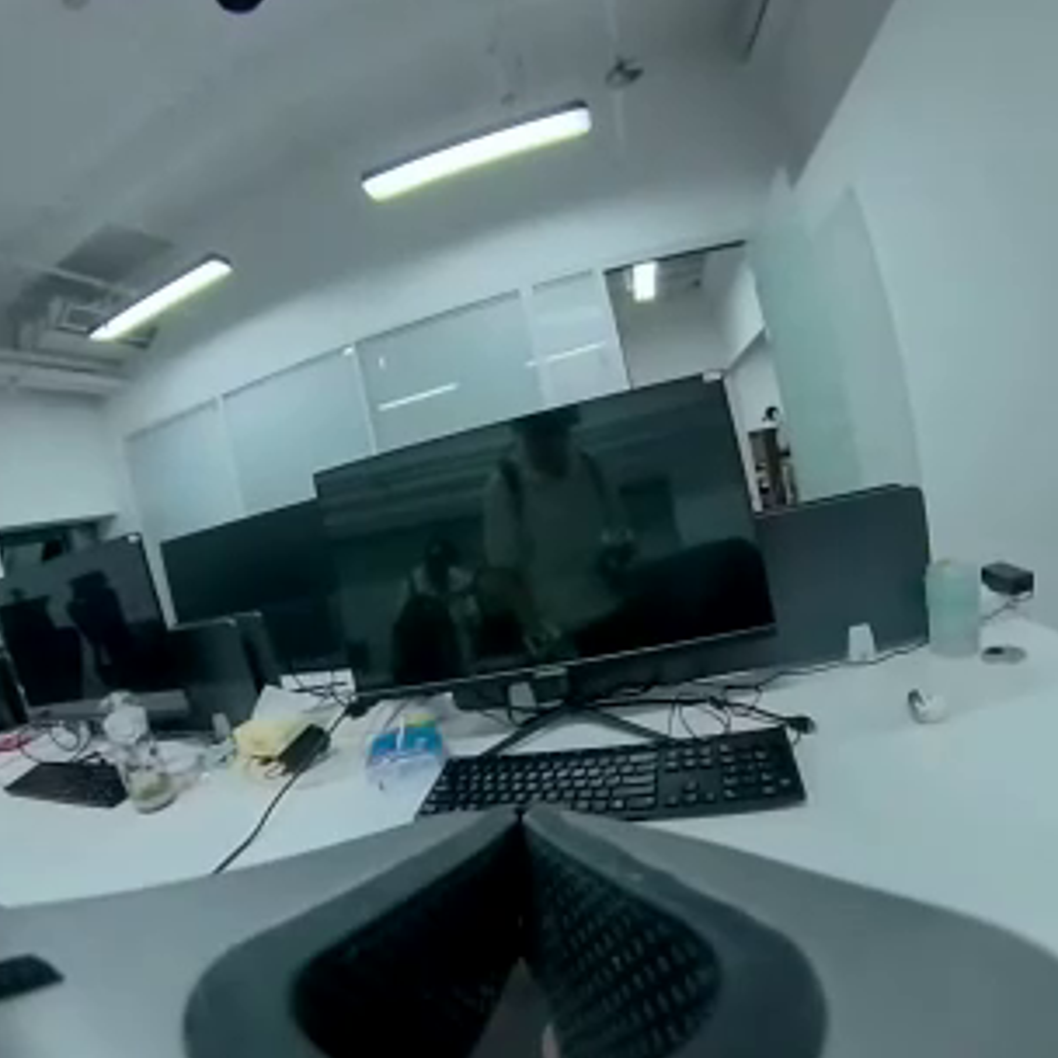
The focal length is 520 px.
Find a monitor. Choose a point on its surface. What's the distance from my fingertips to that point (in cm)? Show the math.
Where the fingertips would meet: pixel (498, 794), depth ≈ 10.7 cm
Monitor: pixel (569, 537), depth ≈ 69.6 cm
Ahead = object depth - fingertip depth = 69.6 - 10.7 = 58.9 cm
Right of the fingertips ≈ 5.8 cm
Down from the fingertips ≈ -6.7 cm
Straight-line distance = √(ahead² + right² + down²) = √(58.9² + 5.8² + (-6.7)²) = 59.6 cm
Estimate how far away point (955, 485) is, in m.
1.674
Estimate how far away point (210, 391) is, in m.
3.401
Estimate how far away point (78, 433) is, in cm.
337.7
